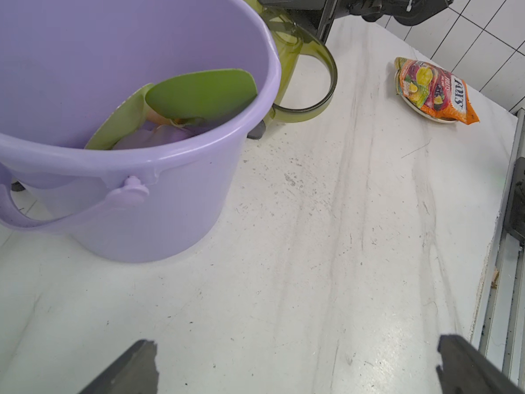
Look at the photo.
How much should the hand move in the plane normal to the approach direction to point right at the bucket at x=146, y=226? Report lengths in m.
0.100 meters to the left, then 0.036 meters down
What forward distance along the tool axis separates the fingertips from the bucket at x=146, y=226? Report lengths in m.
0.115 meters
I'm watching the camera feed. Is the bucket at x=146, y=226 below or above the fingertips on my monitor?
above
